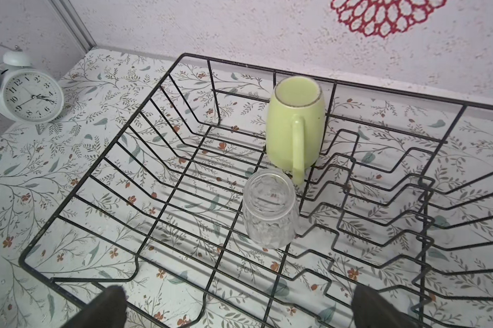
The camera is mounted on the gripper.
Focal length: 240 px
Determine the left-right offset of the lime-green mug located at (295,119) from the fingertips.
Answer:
6.4 centimetres right
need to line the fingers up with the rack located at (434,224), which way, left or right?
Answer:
right
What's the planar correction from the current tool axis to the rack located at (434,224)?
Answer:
25.5 centimetres right / 11.6 centimetres down
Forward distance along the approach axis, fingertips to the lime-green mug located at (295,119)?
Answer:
21.1 centimetres
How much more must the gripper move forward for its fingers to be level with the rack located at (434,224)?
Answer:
18.8 centimetres
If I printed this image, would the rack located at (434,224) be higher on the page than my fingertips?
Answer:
yes
